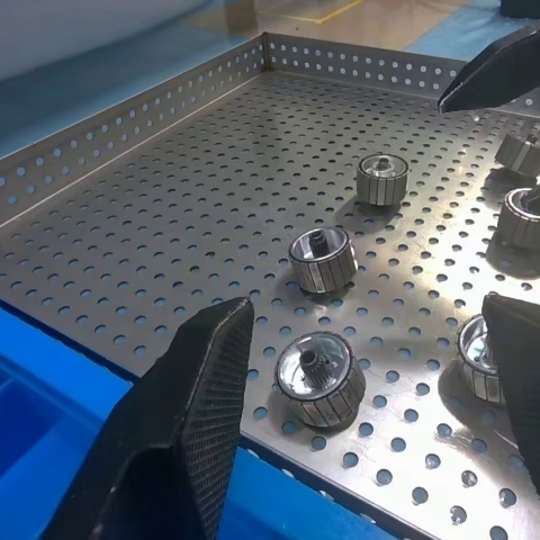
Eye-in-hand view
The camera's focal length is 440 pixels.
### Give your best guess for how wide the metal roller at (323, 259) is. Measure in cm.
3 cm

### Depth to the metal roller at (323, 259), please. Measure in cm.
23 cm

